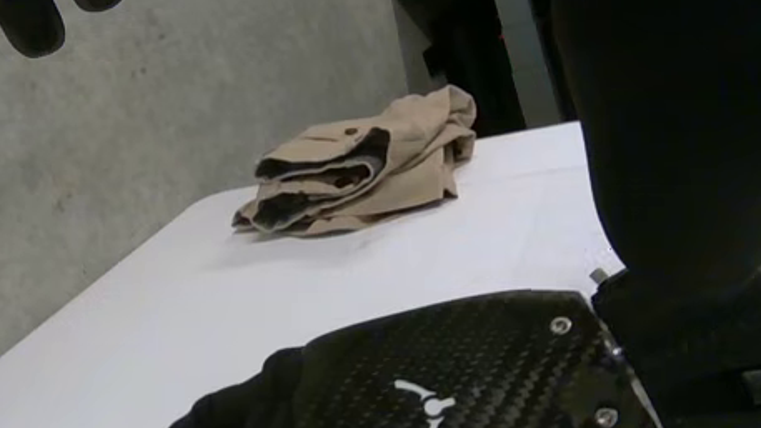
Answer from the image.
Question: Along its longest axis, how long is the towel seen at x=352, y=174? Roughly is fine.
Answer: 0.27 m.

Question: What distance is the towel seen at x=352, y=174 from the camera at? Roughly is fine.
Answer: 0.66 m.

